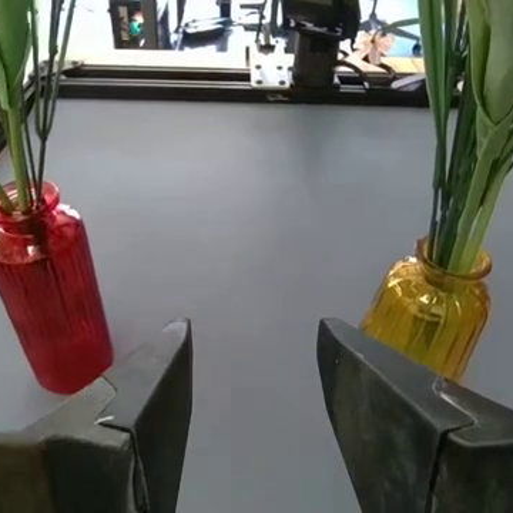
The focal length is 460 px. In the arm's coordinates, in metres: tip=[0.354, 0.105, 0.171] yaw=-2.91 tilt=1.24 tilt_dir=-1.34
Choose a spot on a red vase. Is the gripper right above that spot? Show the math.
Red vase: at (34, 248)
Spot straight below the gripper: below the image
Error right in the image: about -0.096 m
Error up in the image: about 0.103 m
Image right, in the arm's axes = (cos(yaw), sin(yaw)) = (cos(-2.91), sin(-2.91)) = (-0.973, -0.230)
Image up, in the arm's axes = (-sin(yaw), cos(yaw)) = (0.230, -0.973)
Move = error right * image right + error up * image up = -0.096 * (-0.973, -0.230) + 0.103 * (0.230, -0.973) = (0.117, -0.078) m
New position = tip + move = (0.354, 0.105) + (0.117, -0.078) = (0.471, 0.027) m
Distance to move = sqrt(0.117^2 + (-0.078)^2) = 0.141 m
Lined up (within 0.02 m)? 0.141 >= 0.02, so no
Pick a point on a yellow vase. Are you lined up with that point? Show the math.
Yellow vase: at (428, 312)
Spot straight below the gripper: below the image
Error right in the image: about 0.100 m
Error up in the image: about 0.094 m
Image right, in the arm's axes = (cos(yaw), sin(yaw)) = (cos(-2.91), sin(-2.91)) = (-0.973, -0.230)
Image up, in the arm's axes = (-sin(yaw), cos(yaw)) = (0.230, -0.973)
Move = error right * image right + error up * image up = 0.100 * (-0.973, -0.230) + 0.094 * (0.230, -0.973) = (-0.076, -0.114) m
New position = tip + move = (0.354, 0.105) + (-0.076, -0.114) = (0.278, -0.009) m
Distance to move = sqrt((-0.076)^2 + (-0.114)^2) = 0.137 m
Lined up (within 0.02 m)? 0.137 >= 0.02, so no
